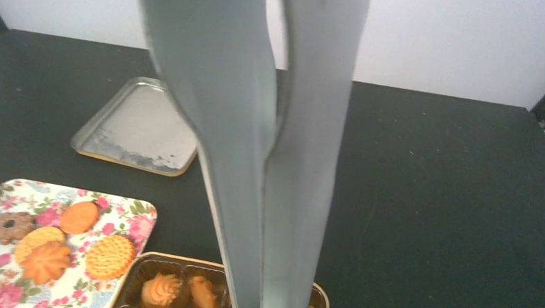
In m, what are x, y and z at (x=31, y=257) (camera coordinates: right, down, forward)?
(-0.256, 0.110, 0.304)

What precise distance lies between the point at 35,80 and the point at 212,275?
1.739ft

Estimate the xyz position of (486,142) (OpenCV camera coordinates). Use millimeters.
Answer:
(343, -19, 486)

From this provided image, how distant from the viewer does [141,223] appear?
0.35 m

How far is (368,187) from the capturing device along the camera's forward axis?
41.1 centimetres

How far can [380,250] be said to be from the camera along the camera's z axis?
0.35m

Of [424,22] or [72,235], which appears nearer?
[72,235]

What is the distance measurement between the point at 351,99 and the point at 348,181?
0.19 metres

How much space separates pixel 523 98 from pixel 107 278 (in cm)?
72.6

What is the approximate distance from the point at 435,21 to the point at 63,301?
0.64 m

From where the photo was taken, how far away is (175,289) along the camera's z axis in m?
0.28

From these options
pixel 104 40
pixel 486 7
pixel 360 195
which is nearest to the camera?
pixel 360 195

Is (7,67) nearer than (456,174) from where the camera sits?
No

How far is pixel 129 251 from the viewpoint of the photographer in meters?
0.32

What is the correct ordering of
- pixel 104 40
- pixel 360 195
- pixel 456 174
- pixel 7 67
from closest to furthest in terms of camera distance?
1. pixel 360 195
2. pixel 456 174
3. pixel 7 67
4. pixel 104 40

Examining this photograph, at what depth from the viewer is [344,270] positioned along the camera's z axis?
0.33m

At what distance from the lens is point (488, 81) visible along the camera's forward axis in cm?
55.3

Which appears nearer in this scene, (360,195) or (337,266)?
(337,266)

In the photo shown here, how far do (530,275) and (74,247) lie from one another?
51.1 centimetres

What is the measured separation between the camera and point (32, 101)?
49.5 cm

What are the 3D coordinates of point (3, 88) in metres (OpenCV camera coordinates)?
(-0.484, -0.118, 0.514)

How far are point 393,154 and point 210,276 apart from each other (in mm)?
320

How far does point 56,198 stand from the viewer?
36.6 cm
